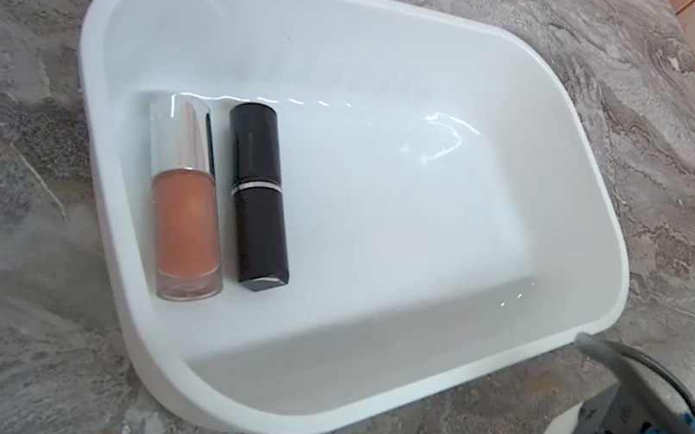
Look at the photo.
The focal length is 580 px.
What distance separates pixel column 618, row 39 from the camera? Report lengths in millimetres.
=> Depth: 519 millimetres.
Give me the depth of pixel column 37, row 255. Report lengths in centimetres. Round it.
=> It's about 23 centimetres away.
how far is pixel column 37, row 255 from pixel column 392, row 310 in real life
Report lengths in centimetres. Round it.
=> Roughly 14 centimetres.
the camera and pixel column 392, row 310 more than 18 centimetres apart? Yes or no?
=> yes
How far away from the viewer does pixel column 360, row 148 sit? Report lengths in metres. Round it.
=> The camera is 0.31 metres from pixel column 360, row 148.
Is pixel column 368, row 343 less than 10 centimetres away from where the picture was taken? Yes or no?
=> no
